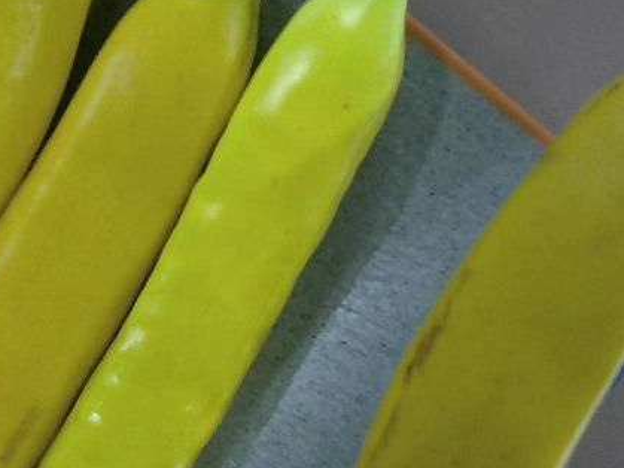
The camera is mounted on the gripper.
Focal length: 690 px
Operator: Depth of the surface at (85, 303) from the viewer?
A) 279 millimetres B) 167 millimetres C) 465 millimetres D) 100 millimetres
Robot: B
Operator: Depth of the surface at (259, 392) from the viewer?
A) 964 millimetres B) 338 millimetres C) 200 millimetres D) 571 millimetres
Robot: C
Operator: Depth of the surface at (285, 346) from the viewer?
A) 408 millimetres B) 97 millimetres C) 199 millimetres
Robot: C
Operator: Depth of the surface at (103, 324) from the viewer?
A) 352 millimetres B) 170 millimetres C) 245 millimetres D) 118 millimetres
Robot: B
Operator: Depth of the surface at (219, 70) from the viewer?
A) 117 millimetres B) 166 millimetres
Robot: B
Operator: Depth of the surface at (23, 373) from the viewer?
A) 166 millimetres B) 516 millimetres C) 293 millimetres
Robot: A
